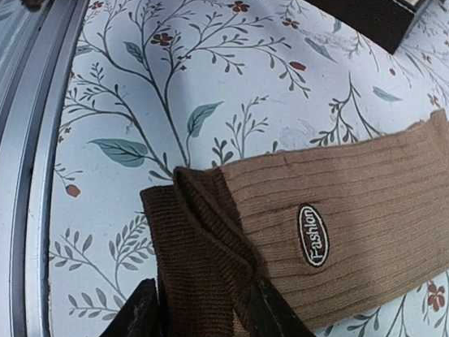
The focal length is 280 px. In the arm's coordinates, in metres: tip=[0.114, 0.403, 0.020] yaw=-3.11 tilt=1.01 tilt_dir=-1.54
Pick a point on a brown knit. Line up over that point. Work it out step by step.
Brown knit: at (382, 196)
Where the gripper would land: (204, 290)
Gap right in the picture ≈ 0.088 m
Gap up in the picture ≈ 0.034 m
Picture right, in the arm's axes = (cos(yaw), sin(yaw)) = (cos(-3.11), sin(-3.11)) = (-1.000, -0.032)
Picture up, in the arm's axes = (-sin(yaw), cos(yaw)) = (0.032, -1.000)
Move = gap right × picture right + gap up × picture up = 0.088 × (-1.000, -0.032) + 0.034 × (0.032, -1.000) = (-0.087, -0.037) m
Target = tip + move = (0.114, 0.403) + (-0.087, -0.037) = (0.027, 0.366) m
Distance to move = √((-0.087)² + (-0.037)²) = 0.095 m
Already lined up (within 0.02 m)? 0.095 ≥ 0.02, so no
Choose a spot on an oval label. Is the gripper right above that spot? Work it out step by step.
Oval label: at (311, 226)
Where the gripper would land: (204, 290)
Gap right in the picture ≈ 0.046 m
Gap up in the picture ≈ 0.024 m
Picture right, in the arm's axes = (cos(yaw), sin(yaw)) = (cos(-3.11), sin(-3.11)) = (-1.000, -0.032)
Picture up, in the arm's axes = (-sin(yaw), cos(yaw)) = (0.032, -1.000)
Move = gap right × picture right + gap up × picture up = 0.046 × (-1.000, -0.032) + 0.024 × (0.032, -1.000) = (-0.045, -0.025) m
Target = tip + move = (0.114, 0.403) + (-0.045, -0.025) = (0.069, 0.378) m
Distance to move = √((-0.045)² + (-0.025)²) = 0.051 m
Lined up (within 0.02 m)? 0.051 ≥ 0.02, so no
